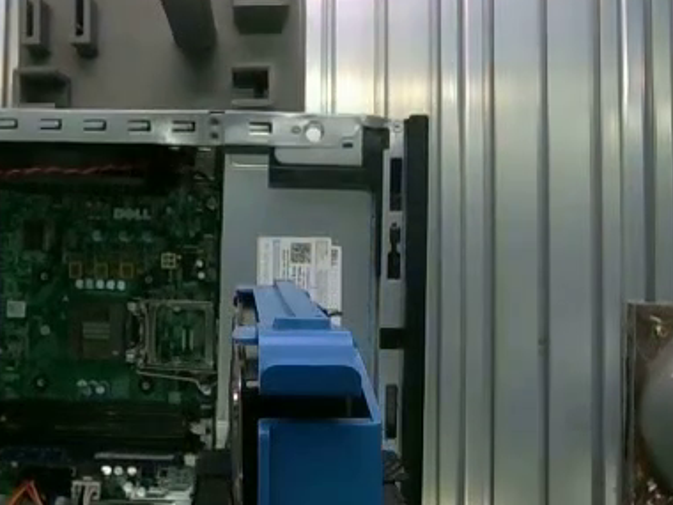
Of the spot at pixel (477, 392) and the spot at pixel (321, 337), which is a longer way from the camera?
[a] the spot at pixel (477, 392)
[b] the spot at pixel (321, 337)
a

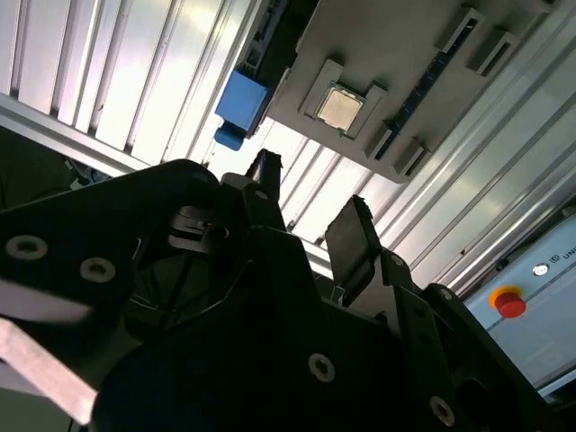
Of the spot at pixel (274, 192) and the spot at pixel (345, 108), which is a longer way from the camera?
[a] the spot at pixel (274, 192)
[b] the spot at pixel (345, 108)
b

